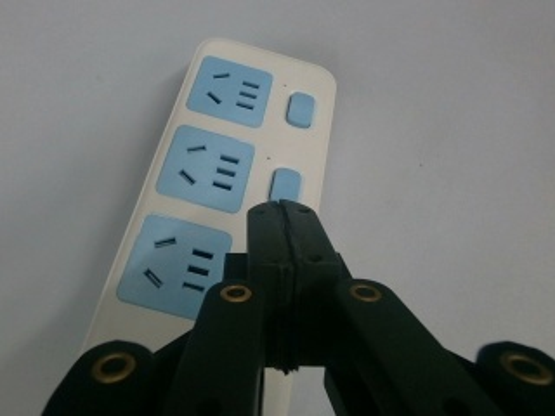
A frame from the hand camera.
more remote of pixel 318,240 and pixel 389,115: Pixel 389,115.
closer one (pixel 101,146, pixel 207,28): Pixel 101,146.
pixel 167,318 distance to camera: 0.126 metres.
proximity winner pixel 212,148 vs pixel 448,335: Pixel 212,148.
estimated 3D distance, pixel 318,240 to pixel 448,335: 0.125 metres.
